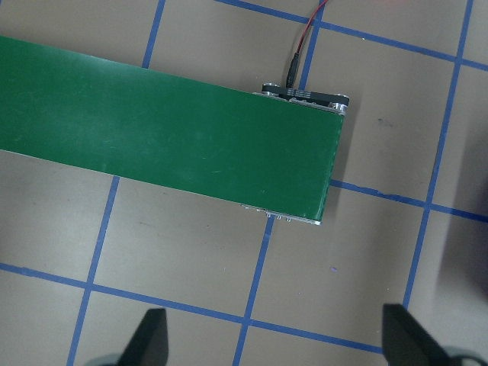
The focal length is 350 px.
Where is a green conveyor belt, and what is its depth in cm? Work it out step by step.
Location: (88, 112)
Endpoints: (148, 181), (173, 75)
Span in the image = √((173 - 148)² + (181 - 75)²) = 109 px
Physical span ≈ 14.5 cm
Depth = focal length · physical span / span in the image = 350 · 14.5 / 109 = 46.6 cm
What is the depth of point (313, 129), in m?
0.47
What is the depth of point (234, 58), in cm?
54.6
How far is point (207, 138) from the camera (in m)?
0.47
